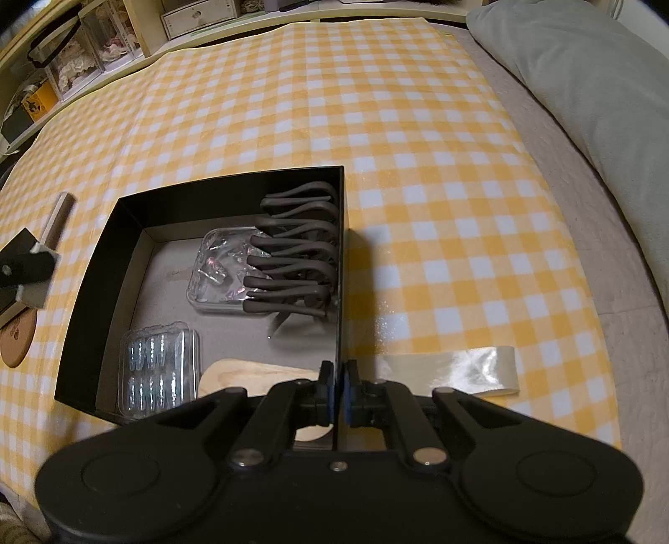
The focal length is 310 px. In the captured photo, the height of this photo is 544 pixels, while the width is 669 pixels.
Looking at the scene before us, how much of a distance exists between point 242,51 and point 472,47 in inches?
15.56

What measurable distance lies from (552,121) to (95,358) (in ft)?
1.86

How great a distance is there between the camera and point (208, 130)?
0.32 metres

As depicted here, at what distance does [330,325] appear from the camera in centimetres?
21.5

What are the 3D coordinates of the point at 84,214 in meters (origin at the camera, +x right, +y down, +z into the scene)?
(-0.333, -0.098, 0.294)

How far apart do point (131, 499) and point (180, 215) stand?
241 mm

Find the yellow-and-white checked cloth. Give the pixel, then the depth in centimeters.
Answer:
(418, 138), 28.7 centimeters

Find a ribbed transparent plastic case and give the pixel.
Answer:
[159, 368]

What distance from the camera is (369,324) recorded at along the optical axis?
215mm

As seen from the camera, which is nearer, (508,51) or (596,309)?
(596,309)

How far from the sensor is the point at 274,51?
1.248 feet

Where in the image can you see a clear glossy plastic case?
(217, 272)

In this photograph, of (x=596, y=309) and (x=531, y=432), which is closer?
(x=531, y=432)

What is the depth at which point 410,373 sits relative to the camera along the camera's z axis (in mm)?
196

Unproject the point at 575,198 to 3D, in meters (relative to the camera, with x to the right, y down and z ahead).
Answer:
(0.253, -0.099, 0.256)

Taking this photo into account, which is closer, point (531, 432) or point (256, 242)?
point (531, 432)

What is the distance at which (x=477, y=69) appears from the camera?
0.34 meters

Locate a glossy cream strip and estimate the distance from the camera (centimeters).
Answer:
(468,370), 18.8 centimeters

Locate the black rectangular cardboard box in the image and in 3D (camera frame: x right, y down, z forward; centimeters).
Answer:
[88,318], at (-19.0, 2.1, 17.7)

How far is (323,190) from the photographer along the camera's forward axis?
0.668 ft

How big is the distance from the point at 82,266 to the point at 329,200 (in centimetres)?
29.4

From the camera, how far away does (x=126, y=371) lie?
20.8cm
